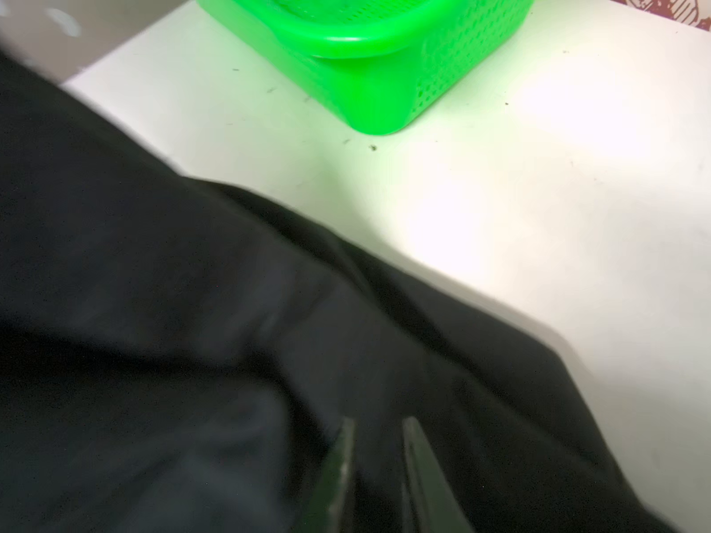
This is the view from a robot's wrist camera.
closer to camera: the point at 401,84 or the point at 101,69? the point at 401,84
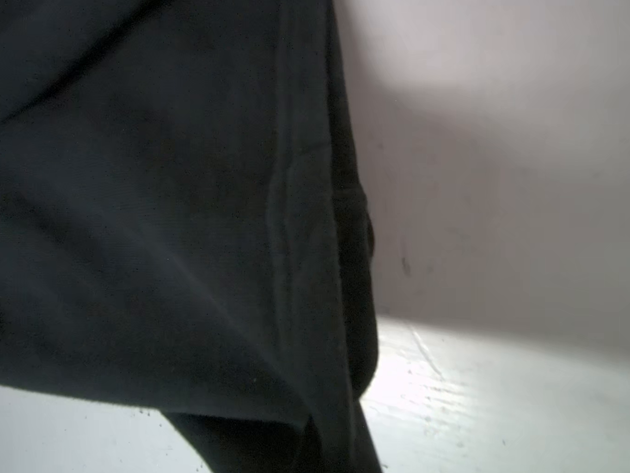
closer to camera: the point at 434,171 or the point at 371,463? the point at 371,463
